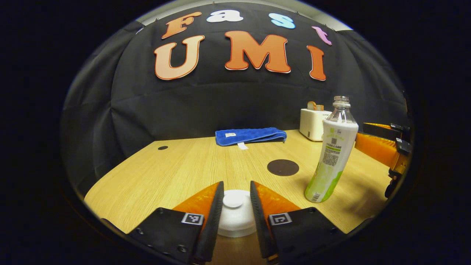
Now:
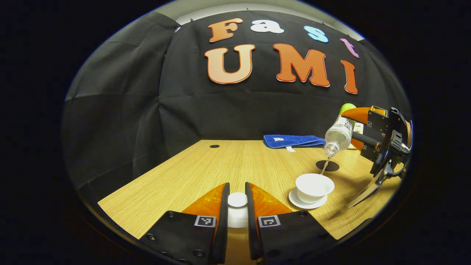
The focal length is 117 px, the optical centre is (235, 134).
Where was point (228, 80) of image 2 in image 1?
[174, 74]
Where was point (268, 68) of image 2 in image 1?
[216, 58]
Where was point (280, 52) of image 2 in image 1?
[231, 39]
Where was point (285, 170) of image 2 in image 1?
[226, 174]
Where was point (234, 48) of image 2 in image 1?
[183, 41]
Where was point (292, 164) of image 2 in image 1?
[236, 165]
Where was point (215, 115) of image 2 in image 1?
[162, 114]
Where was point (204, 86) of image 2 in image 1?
[151, 85]
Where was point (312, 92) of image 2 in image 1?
[269, 79]
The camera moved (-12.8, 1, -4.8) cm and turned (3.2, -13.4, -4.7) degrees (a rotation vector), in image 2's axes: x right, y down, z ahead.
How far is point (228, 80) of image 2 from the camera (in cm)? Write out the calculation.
Match in image 1: (174, 74)
Lens distortion: too large to triangulate
Depth: about 58.0 cm
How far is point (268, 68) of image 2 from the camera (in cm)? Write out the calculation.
Match in image 1: (216, 58)
Lens distortion: too large to triangulate
Depth: about 52.2 cm
